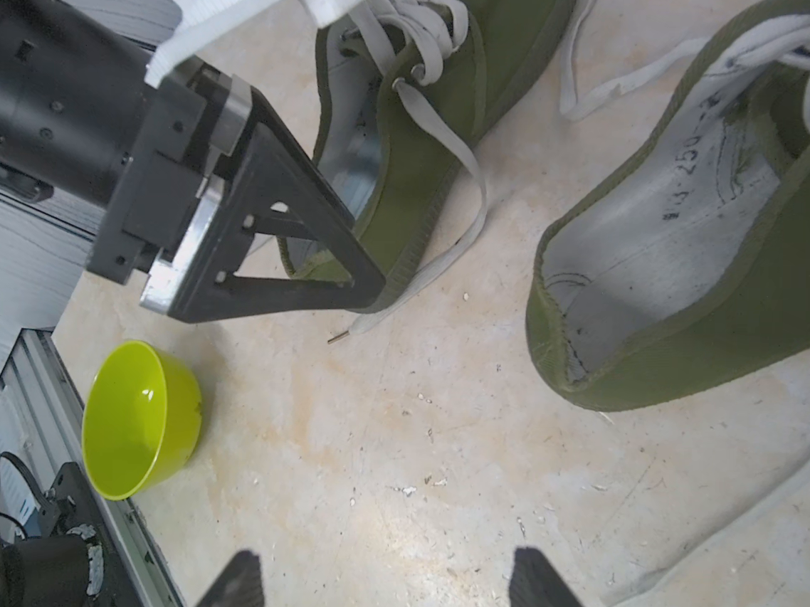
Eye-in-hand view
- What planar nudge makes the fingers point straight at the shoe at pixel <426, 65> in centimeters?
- 1.8 centimeters right, then 7.0 centimeters up
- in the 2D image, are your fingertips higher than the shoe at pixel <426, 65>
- no
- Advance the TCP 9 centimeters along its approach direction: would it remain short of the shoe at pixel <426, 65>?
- yes
